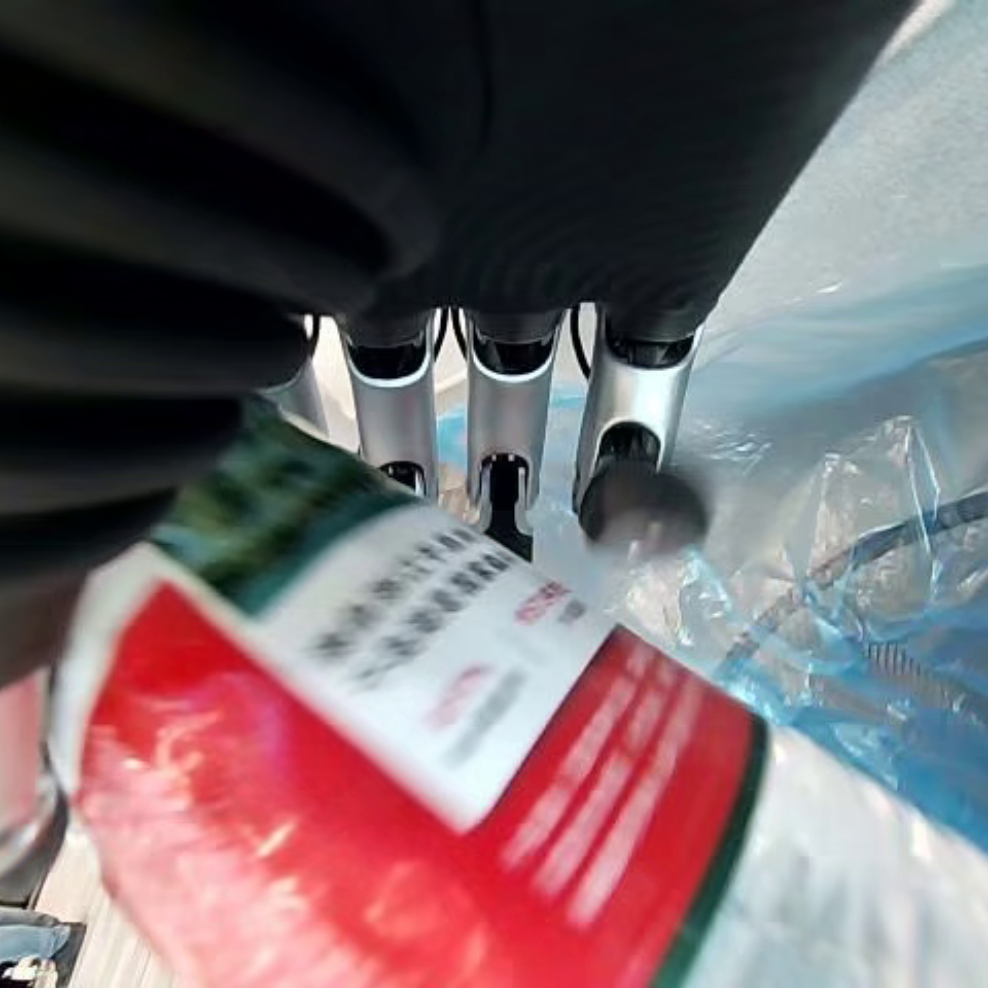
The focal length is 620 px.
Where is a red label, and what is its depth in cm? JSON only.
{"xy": [262, 849], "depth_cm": 6.7}
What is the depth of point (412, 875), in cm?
6.6
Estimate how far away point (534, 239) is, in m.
0.07
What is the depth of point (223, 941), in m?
0.07
